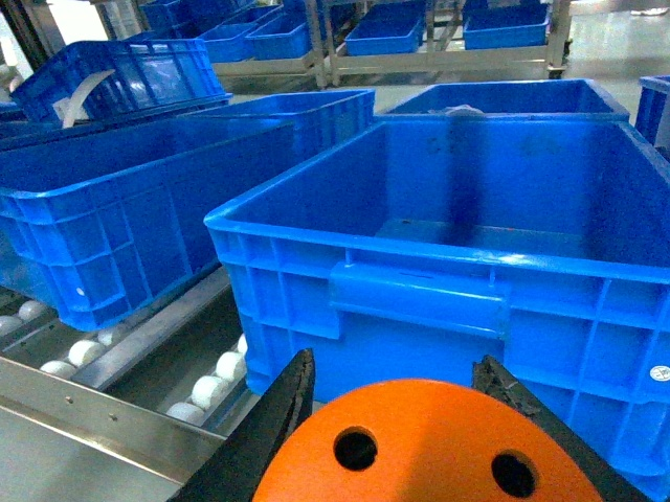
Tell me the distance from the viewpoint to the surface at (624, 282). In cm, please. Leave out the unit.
20.9

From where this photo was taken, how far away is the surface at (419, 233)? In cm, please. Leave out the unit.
66.0

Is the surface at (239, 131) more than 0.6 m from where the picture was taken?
Yes

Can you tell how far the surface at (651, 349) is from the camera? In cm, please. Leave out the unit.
21.8

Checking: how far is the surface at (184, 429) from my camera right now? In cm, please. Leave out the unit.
33.1

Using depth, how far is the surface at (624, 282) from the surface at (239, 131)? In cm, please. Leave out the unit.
72.0

